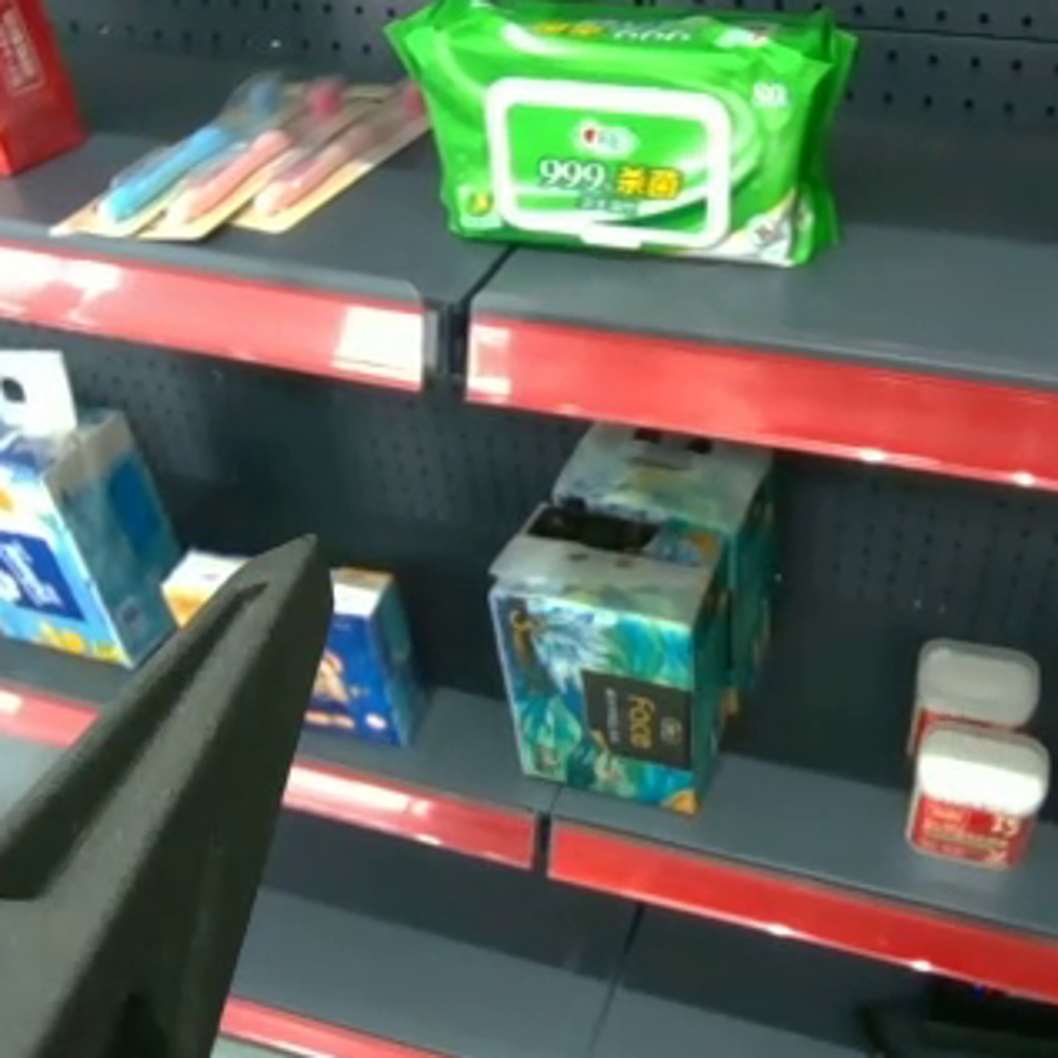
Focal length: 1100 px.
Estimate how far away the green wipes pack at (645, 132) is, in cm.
51.9
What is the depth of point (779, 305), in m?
0.505
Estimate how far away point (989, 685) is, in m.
0.766
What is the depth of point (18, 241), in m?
0.558
